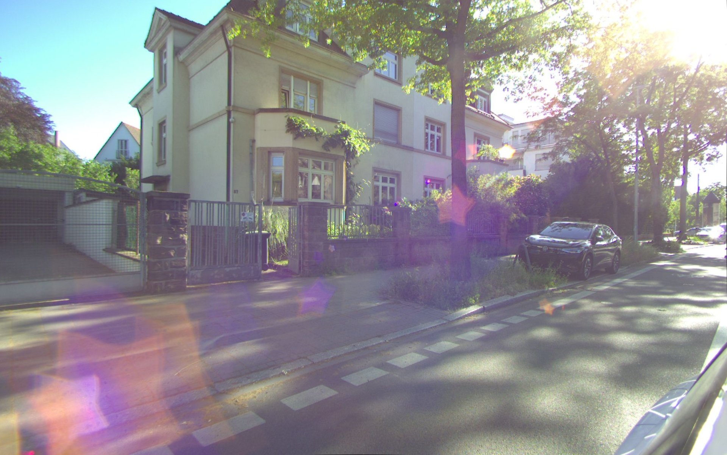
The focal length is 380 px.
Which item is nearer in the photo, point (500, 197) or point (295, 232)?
point (295, 232)

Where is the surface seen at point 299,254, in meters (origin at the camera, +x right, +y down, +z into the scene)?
(-1.47, 0.74, 9.35)

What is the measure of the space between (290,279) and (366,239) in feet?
9.00

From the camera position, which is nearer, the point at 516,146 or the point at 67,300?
the point at 67,300

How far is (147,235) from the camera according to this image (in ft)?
22.8

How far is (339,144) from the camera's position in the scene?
14771 millimetres

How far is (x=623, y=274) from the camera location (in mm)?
11763

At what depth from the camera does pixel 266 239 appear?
10532 millimetres

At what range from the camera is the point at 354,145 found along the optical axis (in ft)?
50.1

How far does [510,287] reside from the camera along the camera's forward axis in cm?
799

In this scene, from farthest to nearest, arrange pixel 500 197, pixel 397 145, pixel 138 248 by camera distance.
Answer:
1. pixel 500 197
2. pixel 397 145
3. pixel 138 248

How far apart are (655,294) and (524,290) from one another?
2946 millimetres

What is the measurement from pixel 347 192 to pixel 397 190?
356 centimetres

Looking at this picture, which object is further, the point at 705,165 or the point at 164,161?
the point at 705,165

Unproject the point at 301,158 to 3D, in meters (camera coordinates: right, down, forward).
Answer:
(-2.30, -2.52, 15.15)

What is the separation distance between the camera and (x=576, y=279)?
10.3 m

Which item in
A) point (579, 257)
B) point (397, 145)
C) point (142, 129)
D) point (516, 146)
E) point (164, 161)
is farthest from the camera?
point (516, 146)

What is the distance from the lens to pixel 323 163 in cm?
1450

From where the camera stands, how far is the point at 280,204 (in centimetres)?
1335

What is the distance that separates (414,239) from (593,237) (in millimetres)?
5223

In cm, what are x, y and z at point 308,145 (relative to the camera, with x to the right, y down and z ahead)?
(-184, -275, 1377)

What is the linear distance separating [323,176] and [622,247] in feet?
40.6

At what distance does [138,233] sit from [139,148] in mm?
16290
